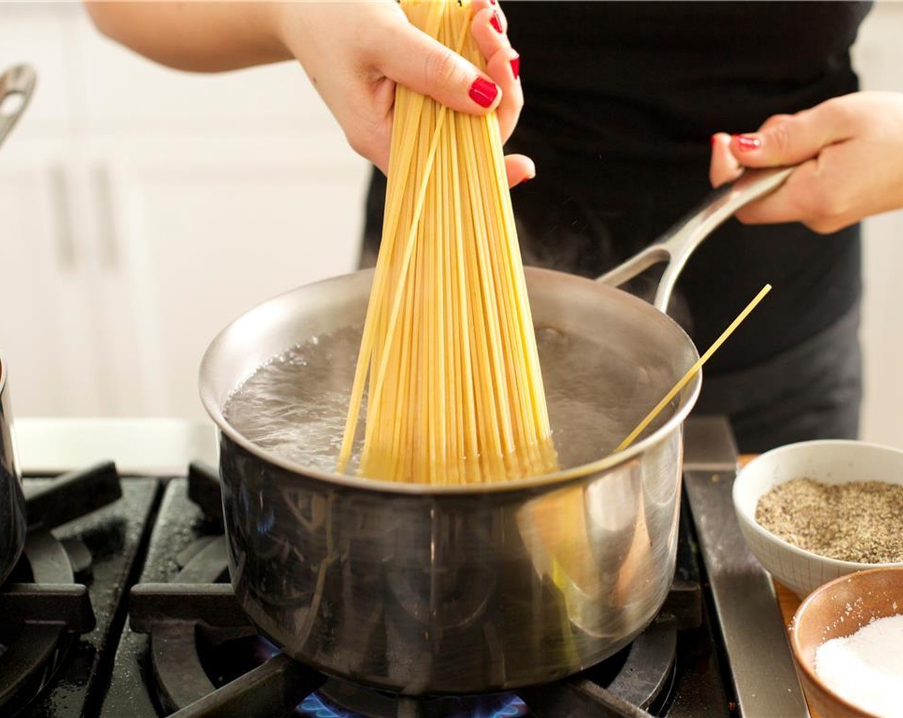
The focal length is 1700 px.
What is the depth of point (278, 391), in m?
0.845
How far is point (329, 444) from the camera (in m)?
0.812
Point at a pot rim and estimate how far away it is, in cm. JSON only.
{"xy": [457, 488], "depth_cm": 68.9}
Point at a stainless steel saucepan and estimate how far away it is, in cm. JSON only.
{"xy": [462, 539], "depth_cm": 70.0}
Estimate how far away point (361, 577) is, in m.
0.715
